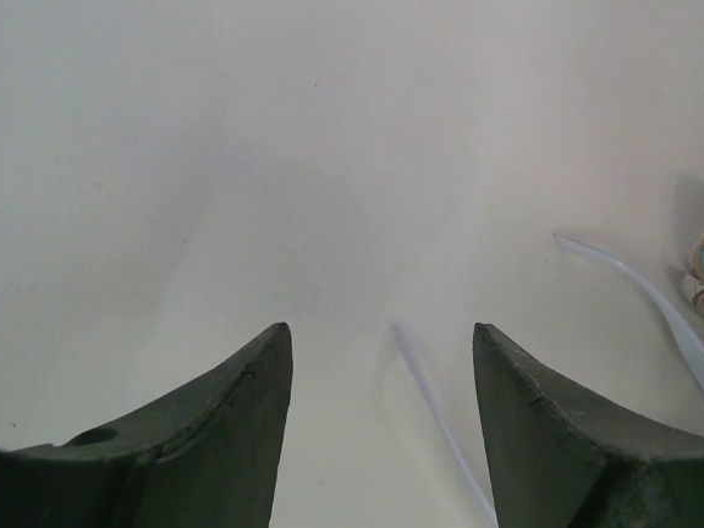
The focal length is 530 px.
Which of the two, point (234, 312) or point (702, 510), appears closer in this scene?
point (702, 510)

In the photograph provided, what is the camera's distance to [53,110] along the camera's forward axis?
0.273m

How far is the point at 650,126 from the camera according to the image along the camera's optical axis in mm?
341

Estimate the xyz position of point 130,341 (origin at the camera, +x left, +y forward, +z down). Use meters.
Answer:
(0.101, 0.247, 0.036)

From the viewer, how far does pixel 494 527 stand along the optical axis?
0.249 m

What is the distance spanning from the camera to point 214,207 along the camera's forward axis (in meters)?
0.272

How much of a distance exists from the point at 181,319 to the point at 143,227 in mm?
49

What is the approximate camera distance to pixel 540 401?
87 mm

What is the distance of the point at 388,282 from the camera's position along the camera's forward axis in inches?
10.89

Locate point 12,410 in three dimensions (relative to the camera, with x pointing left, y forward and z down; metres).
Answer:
(0.144, 0.231, 0.062)

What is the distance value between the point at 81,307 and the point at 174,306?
1.57 inches

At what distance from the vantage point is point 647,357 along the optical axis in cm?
29.0

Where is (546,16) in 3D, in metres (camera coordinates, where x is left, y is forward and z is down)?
(-0.133, 0.353, -0.169)

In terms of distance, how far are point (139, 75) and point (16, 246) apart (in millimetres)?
107

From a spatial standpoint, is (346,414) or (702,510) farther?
(346,414)

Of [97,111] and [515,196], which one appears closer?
[97,111]

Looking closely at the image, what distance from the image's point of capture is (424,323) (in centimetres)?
27.3

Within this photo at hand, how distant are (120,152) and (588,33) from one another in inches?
12.15

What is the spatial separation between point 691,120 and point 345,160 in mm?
249

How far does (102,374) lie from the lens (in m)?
0.241

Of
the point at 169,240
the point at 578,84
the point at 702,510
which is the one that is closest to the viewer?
the point at 702,510

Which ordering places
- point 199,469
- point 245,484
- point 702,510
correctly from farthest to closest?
point 245,484 > point 199,469 > point 702,510
